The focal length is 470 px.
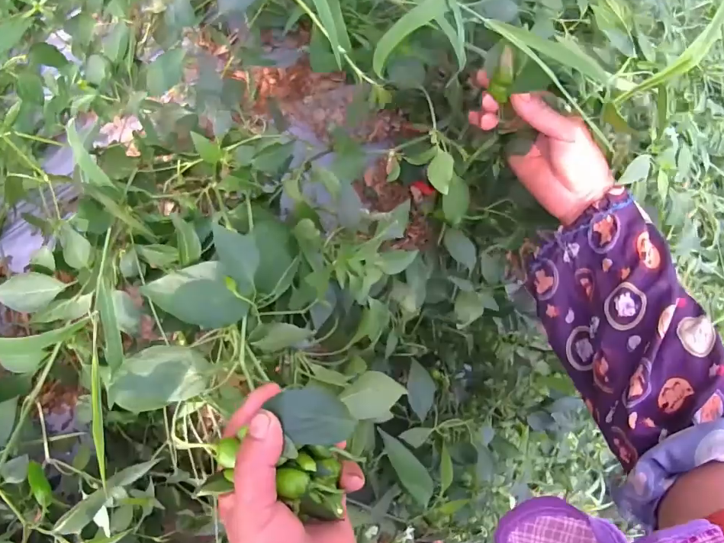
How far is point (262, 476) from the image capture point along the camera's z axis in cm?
22.8

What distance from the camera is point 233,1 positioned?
285 mm

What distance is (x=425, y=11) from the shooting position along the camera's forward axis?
23.8 cm

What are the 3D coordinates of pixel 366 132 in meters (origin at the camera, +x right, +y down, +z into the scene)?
(0.007, -0.216, 0.707)

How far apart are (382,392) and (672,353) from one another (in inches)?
8.67

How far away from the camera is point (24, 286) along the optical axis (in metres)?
0.267

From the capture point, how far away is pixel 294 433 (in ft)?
0.808

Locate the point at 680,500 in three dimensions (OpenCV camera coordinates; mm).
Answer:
(214, 141, 230)

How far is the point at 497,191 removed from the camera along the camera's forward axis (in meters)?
0.452

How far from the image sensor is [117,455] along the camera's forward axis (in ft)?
1.565

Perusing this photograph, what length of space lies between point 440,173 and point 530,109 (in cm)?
9.0

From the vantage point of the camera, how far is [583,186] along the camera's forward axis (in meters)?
0.351

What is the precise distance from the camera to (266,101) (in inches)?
24.99

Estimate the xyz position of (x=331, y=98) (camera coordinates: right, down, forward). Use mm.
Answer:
(-43, -258, 662)
